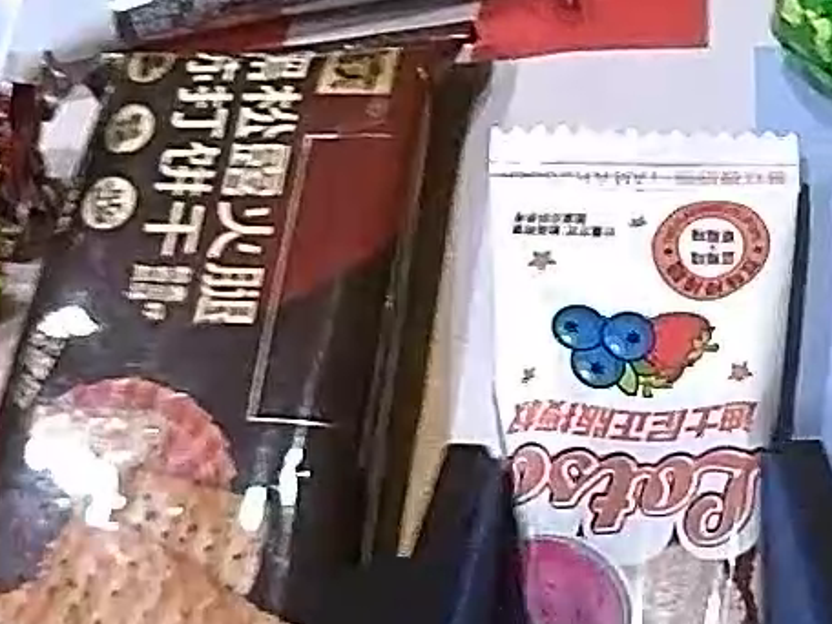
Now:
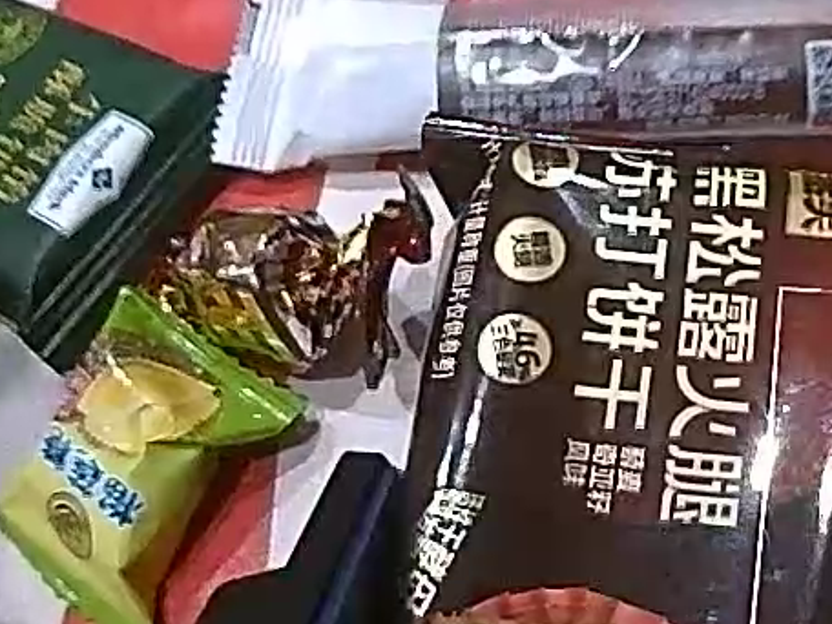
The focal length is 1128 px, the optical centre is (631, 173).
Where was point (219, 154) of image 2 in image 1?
out of view
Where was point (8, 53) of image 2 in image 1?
out of view
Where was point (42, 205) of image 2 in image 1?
out of view
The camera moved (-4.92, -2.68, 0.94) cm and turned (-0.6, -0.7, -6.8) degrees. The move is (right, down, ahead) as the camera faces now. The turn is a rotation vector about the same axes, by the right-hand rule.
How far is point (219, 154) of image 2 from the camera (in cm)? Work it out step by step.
Match in image 1: out of view, so can't triangulate
Depth by eye ≈ 15.8 cm
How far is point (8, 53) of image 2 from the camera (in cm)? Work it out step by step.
Match in image 1: out of view, so can't triangulate
Depth by eye ≈ 16.6 cm
